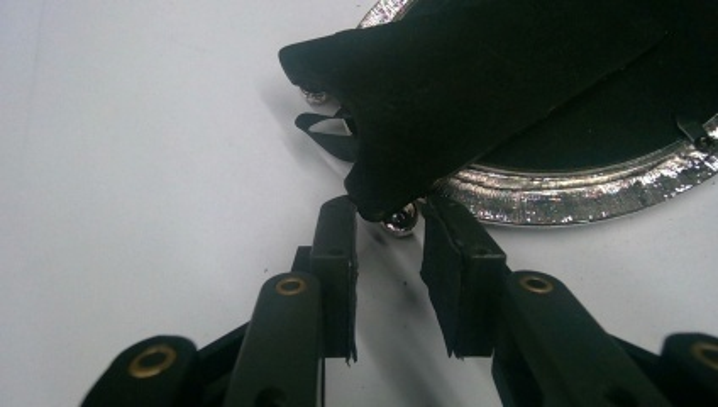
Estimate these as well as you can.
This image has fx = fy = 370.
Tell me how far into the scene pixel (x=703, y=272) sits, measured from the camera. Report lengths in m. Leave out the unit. 0.110
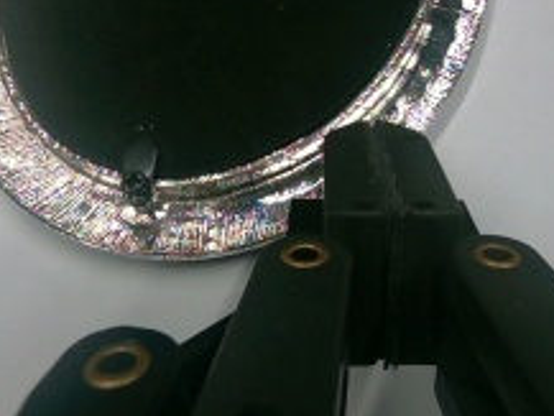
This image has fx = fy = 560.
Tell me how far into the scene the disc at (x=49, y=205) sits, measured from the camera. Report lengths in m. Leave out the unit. 0.113
